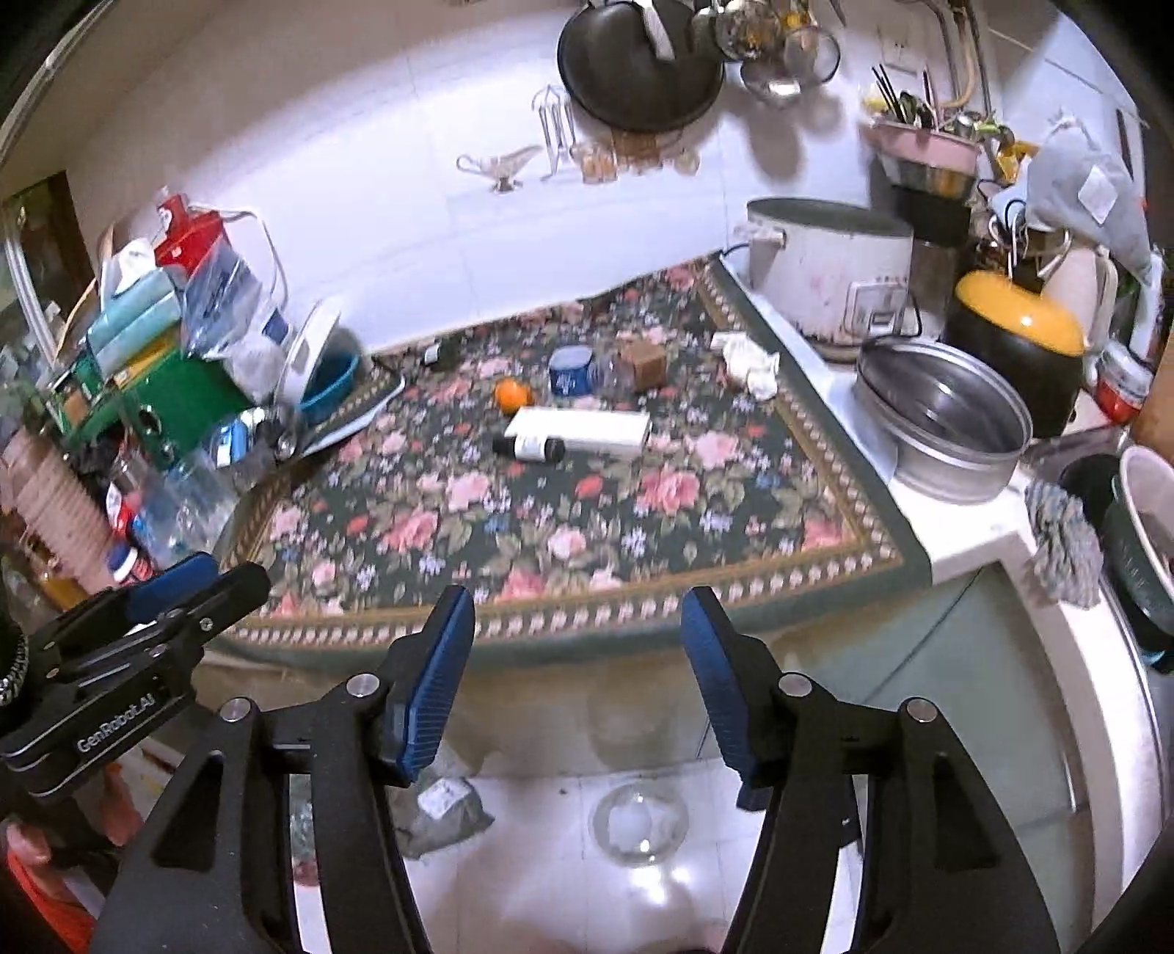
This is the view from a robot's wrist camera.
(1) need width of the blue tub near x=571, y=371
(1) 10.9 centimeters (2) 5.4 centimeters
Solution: 2
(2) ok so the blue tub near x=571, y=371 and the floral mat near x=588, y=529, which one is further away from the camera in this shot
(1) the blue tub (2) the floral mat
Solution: 1
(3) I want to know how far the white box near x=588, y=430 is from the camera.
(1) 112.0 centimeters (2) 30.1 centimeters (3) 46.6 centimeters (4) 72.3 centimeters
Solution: 3
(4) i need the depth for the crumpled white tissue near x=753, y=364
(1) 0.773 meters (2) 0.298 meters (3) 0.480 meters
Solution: 3
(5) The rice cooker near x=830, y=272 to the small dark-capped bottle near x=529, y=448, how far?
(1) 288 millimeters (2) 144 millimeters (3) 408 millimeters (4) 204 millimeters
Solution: 3
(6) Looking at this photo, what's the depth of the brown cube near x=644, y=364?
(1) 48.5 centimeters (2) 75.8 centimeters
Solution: 1
